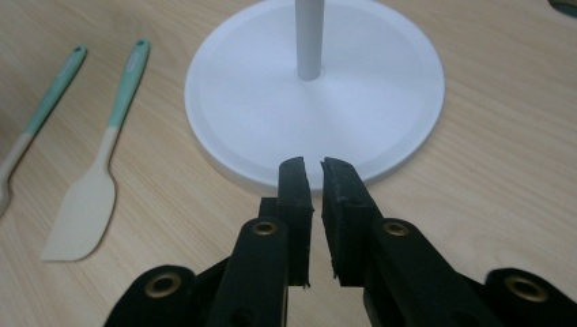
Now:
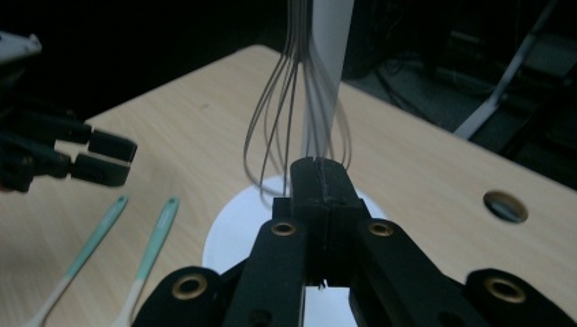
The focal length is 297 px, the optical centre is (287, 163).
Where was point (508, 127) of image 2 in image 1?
out of view
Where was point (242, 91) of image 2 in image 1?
out of view
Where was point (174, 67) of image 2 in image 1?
out of view
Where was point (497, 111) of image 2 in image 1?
out of view
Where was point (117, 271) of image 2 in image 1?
[86, 124]
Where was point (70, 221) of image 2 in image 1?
[20, 80]
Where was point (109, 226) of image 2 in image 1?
[68, 79]
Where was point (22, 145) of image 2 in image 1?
out of view
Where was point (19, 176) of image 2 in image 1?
moved
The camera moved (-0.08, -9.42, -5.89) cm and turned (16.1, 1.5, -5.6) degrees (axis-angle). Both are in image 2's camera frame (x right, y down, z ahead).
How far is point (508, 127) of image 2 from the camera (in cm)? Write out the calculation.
In image 1: out of view, so can't triangulate
Depth: about 139.6 cm
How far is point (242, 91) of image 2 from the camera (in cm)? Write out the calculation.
In image 1: out of view, so can't triangulate
Depth: about 53.5 cm
